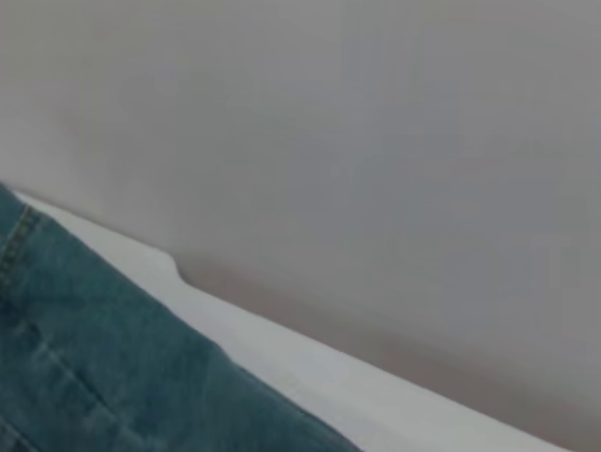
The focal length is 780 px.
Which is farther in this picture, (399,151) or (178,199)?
(178,199)

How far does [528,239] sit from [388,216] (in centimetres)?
8.6

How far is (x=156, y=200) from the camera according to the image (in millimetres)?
625

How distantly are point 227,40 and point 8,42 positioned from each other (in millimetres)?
275

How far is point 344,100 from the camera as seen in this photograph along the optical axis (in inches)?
17.73

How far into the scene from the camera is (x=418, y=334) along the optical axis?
487mm

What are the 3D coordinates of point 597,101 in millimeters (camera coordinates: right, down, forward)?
(131, -55, 356)

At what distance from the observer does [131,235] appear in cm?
67.2

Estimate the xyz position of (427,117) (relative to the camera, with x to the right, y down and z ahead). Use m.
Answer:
(0.067, -0.057, 0.418)

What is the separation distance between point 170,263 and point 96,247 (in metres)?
0.080

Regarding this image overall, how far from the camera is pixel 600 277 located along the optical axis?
39.0 centimetres

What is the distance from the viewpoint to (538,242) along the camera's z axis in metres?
0.405

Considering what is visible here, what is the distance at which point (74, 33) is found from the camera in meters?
0.602

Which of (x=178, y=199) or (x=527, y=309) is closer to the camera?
(x=527, y=309)

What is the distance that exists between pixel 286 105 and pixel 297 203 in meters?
0.066

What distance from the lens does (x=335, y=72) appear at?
1.464 ft

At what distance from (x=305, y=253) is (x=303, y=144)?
0.080m

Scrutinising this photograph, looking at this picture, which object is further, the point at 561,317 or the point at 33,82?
the point at 33,82

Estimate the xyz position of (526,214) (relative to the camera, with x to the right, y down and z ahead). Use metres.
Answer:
(0.113, -0.006, 0.402)

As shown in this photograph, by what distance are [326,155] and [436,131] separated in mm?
83

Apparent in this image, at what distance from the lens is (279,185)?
1.696 feet
